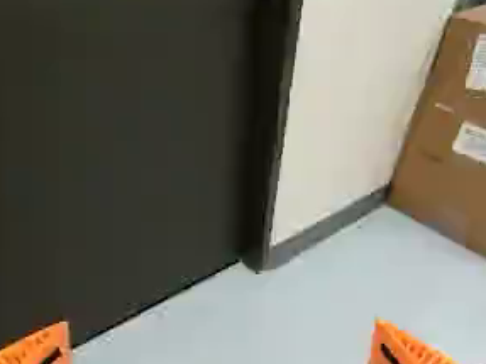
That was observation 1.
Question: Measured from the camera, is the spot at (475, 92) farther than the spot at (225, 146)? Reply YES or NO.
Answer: YES

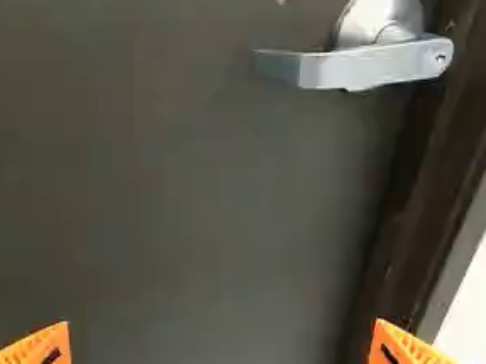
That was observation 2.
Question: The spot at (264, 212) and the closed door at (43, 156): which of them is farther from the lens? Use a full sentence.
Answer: Of the spot at (264, 212) and the closed door at (43, 156), the camera is farther from the spot at (264, 212).

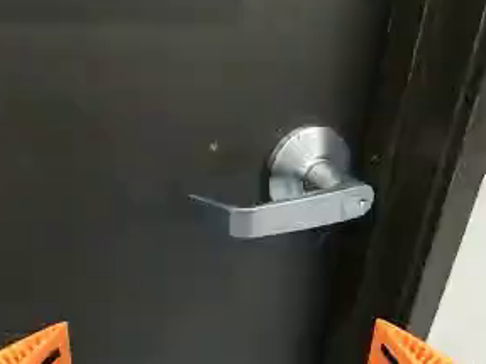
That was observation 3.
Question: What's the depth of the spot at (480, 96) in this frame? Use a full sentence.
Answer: The z-distance from the camera to the spot at (480, 96) is 0.311 m.

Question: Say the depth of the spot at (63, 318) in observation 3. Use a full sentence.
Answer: In camera coordinates, the spot at (63, 318) in observation 3 has a depth of 0.303 m.

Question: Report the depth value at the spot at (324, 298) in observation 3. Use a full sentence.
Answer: The image puts the spot at (324, 298) in observation 3 at a depth of 0.437 m.

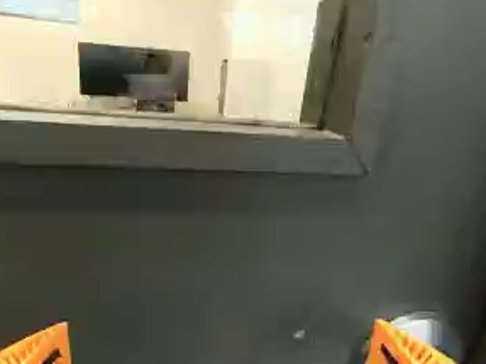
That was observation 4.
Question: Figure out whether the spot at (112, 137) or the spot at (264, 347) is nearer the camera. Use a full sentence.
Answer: In the comparison between the spot at (264, 347) and the spot at (112, 137), the closer to the camera is the spot at (112, 137).

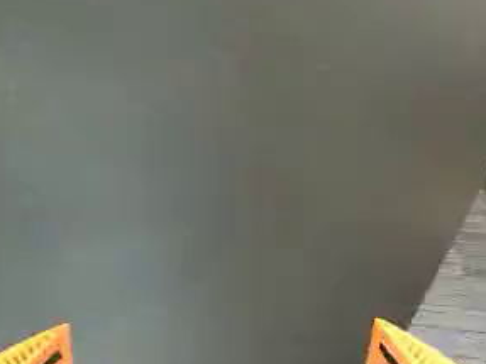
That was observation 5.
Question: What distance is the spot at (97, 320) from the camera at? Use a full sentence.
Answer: The spot at (97, 320) appears at a camera distance of 0.345 m.

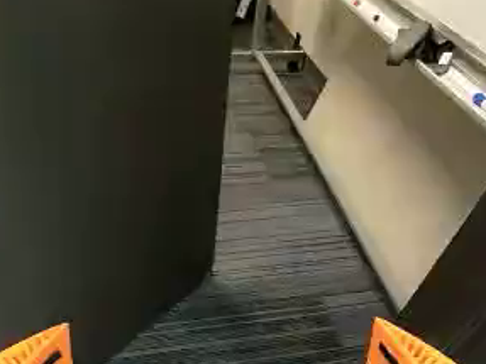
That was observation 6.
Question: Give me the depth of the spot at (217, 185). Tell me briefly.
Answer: The depth of the spot at (217, 185) is 1.018 m.

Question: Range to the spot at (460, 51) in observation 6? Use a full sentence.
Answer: The camera sees the spot at (460, 51) in observation 6 at a depth of 0.907 m.

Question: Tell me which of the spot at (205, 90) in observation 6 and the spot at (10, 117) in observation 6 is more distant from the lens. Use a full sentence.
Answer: Between the spot at (205, 90) in observation 6 and the spot at (10, 117) in observation 6, the more distant from the lens is the spot at (205, 90) in observation 6.

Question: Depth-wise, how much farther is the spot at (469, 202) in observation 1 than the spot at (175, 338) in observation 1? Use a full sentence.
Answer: The range offset of the spot at (469, 202) in observation 1 beyond the spot at (175, 338) in observation 1 is 0.372 m.

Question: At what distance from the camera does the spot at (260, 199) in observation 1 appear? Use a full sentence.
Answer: The camera sees the spot at (260, 199) in observation 1 at a depth of 1.131 m.

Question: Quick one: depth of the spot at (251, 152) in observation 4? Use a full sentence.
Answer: The image puts the spot at (251, 152) in observation 4 at a depth of 0.211 m.

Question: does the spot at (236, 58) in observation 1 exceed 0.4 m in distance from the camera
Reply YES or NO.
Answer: YES

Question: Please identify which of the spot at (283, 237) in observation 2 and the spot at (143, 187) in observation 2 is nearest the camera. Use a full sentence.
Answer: In the depth comparison of the spot at (283, 237) in observation 2 and the spot at (143, 187) in observation 2, the closer one is the spot at (143, 187) in observation 2.

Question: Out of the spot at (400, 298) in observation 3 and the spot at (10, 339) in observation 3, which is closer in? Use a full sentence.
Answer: Between the spot at (400, 298) in observation 3 and the spot at (10, 339) in observation 3, the one that comes first in depth is the spot at (10, 339) in observation 3.

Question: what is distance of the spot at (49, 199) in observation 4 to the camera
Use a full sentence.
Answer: Relative to the camera, the spot at (49, 199) in observation 4 sits at a depth of 0.193 m.

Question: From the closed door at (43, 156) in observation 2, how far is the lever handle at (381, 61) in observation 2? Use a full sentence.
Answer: Taking depth into account, the closed door at (43, 156) in observation 2 and the lever handle at (381, 61) in observation 2 are 0.248 m apart.

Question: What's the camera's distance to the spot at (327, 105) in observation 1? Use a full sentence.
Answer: The camera sees the spot at (327, 105) in observation 1 at a depth of 1.127 m.

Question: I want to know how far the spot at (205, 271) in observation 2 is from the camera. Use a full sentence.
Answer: The spot at (205, 271) in observation 2 sits 0.394 m from the camera.

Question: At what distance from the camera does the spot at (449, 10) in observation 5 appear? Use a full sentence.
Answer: In camera coordinates, the spot at (449, 10) in observation 5 has a depth of 0.386 m.

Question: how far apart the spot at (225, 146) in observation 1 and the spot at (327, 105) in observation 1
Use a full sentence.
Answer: As the crow flies, the spot at (225, 146) in observation 1 to the spot at (327, 105) in observation 1 is 0.298 m.

